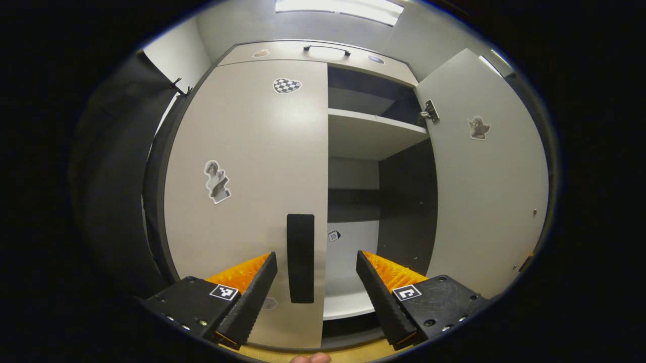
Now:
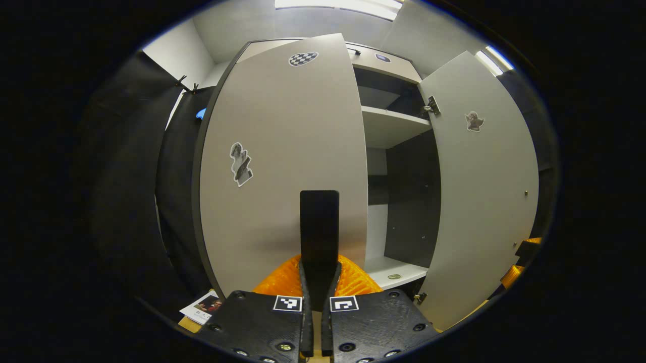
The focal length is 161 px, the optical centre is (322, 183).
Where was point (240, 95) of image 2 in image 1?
[219, 104]
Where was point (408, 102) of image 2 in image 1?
[403, 107]
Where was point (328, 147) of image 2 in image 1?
[306, 164]
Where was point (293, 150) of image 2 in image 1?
[267, 166]
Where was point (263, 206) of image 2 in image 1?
[236, 226]
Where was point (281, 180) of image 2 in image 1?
[254, 199]
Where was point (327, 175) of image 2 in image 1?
[303, 195]
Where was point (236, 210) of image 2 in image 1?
[212, 228]
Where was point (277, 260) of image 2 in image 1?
hidden
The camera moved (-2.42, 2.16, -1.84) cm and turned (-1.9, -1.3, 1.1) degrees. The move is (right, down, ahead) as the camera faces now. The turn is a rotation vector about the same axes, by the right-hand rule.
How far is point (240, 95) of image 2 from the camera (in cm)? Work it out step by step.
In image 1: (219, 104)
Lens distortion: too large to triangulate
Depth by eye ≈ 20.1 cm
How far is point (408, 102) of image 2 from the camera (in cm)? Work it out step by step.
In image 1: (403, 107)
Lens distortion: too large to triangulate
Depth by eye ≈ 36.1 cm
